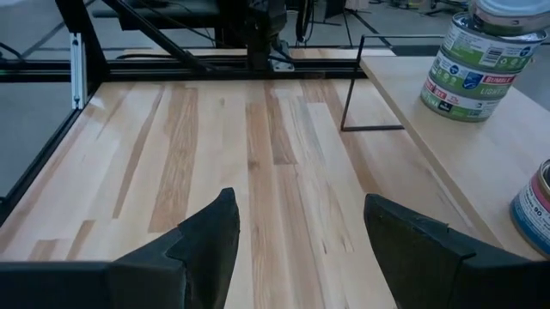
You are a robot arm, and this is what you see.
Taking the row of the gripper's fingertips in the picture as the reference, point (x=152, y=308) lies below it.
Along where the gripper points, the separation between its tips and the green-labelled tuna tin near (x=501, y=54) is 19.1 cm.
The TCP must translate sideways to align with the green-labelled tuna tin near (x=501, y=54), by 20.5 cm right.
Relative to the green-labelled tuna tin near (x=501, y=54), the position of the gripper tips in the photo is lower.
